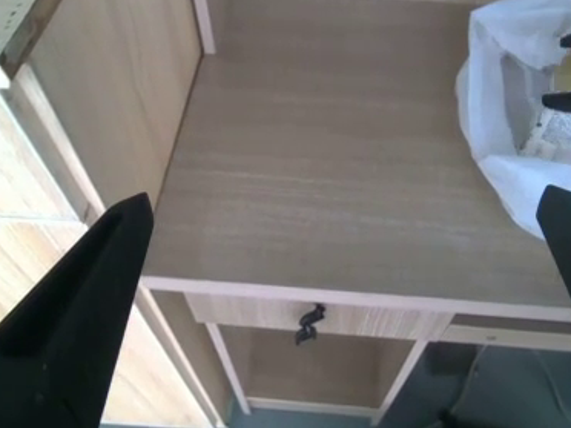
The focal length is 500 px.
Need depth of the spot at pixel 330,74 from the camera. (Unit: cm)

65.8 cm

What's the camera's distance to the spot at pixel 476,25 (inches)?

22.6 in

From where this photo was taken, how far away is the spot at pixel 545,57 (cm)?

61.8 cm

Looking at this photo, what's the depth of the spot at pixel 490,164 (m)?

0.480 m

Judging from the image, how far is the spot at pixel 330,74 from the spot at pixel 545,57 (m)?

0.262 m

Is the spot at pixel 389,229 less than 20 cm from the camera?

no

